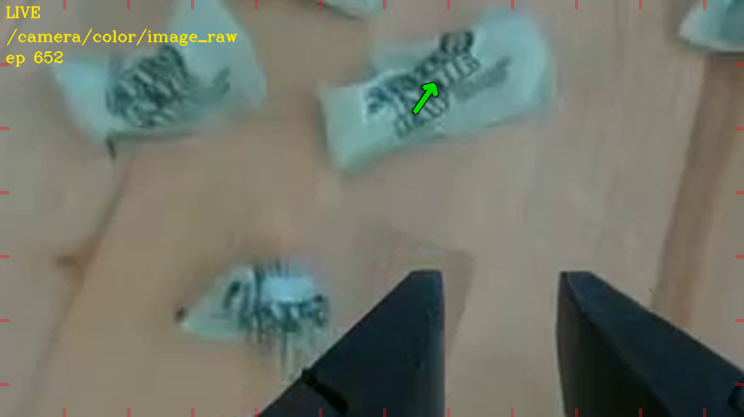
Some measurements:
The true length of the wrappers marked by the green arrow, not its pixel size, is 6.0 cm.
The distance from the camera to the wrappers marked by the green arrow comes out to 20.8 cm.
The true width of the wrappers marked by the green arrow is 2.5 cm.
